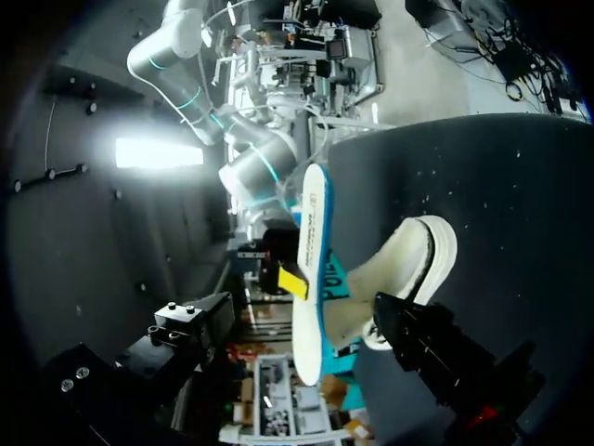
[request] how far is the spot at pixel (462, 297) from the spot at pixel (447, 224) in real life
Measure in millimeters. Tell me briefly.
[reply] Around 89 millimetres, point to point.
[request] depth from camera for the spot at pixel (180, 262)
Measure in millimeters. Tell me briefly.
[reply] Looks like 3519 millimetres.
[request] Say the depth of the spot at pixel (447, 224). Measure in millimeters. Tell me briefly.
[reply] The spot at pixel (447, 224) sits about 185 millimetres away.
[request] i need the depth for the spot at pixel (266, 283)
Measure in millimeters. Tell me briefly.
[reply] Approximately 290 millimetres.
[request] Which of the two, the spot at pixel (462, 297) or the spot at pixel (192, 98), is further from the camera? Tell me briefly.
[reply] The spot at pixel (192, 98) is further.
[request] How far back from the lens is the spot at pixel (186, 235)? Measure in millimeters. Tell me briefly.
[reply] Roughly 3784 millimetres.
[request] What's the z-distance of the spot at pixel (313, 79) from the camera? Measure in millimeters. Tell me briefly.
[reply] It's 2695 millimetres away.
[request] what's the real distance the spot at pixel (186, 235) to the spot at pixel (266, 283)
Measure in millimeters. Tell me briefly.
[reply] About 4303 millimetres.
